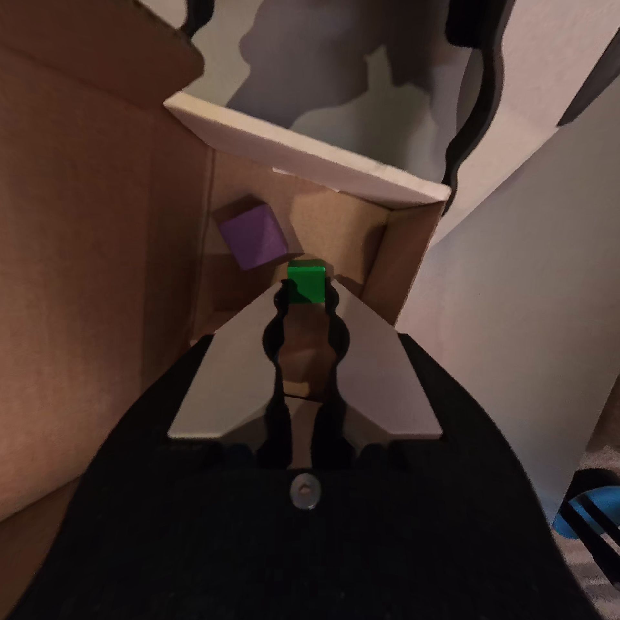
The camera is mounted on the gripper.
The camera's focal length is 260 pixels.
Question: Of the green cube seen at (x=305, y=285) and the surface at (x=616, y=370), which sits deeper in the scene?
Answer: the surface at (x=616, y=370)

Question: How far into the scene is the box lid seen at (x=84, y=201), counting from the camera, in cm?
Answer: 7.9 cm.

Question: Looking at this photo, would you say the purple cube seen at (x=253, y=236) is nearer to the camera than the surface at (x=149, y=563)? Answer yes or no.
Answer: No

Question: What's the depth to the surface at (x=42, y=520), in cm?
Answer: Depth: 9.7 cm.

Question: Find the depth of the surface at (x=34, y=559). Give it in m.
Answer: It's about 0.090 m away.

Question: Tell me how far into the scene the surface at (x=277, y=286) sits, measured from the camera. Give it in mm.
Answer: I'd estimate 124 mm.

